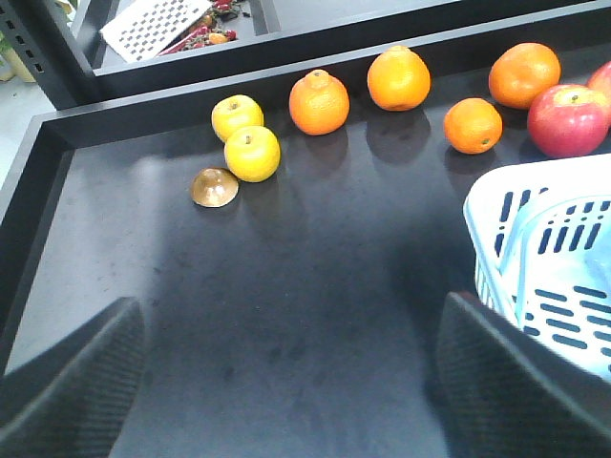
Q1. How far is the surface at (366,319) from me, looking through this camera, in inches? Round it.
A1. 21 in

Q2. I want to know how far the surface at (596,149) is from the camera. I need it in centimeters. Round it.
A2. 63 cm

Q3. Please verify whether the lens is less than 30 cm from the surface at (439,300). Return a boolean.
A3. false

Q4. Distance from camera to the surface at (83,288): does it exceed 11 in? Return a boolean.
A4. true

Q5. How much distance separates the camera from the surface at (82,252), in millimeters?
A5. 668 mm

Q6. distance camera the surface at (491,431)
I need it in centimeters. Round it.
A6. 9 cm

